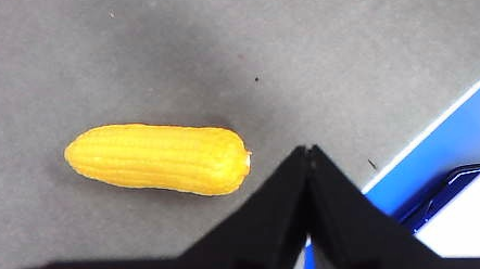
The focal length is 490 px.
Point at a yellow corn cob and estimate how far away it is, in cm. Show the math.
Location: (201, 159)
Edges: (64, 153), (248, 163)
Span in pixels = sqrt((248 - 64)^2 + (163 - 153)^2) = 184 px
Actual span ≈ 13.4 cm
Depth = focal length * actual span / span in pixels = 490 * 13.4 / 184 = 35.7 cm
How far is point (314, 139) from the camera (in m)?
0.39
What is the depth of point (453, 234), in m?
0.37
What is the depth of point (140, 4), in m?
0.44
